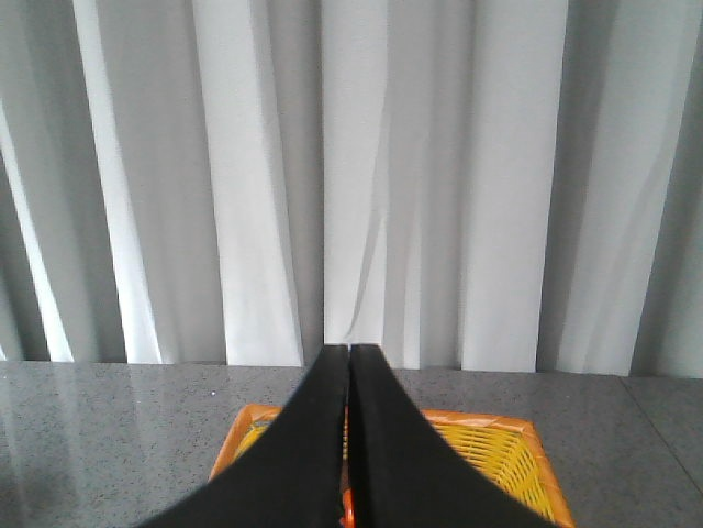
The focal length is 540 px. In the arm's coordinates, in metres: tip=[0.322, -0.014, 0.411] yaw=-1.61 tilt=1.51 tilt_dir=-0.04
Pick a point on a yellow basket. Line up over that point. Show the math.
Yellow basket: pixel (501, 446)
Going straight down, the gripper lands: below the image
Error right in the image ≈ 0.137 m
Error up in the image ≈ 0.297 m
Image right, in the arm's axes = (cos(yaw), sin(yaw)) = (cos(-1.61), sin(-1.61)) = (-0.039, -0.999)
Image up, in the arm's axes = (-sin(yaw), cos(yaw)) = (0.999, -0.039)
Move = error right * image right + error up * image up = 0.137 * (-0.039, -0.999) + 0.297 * (0.999, -0.039) = (0.291, -0.148) m
Goal = tip + move = (0.322, -0.014) + (0.291, -0.148) = (0.613, -0.162) m
Distance to move = sqrt(0.291^2 + (-0.148)^2) = 0.326 m
Already lined up (within 0.02 m)? 0.326 >= 0.02, so no
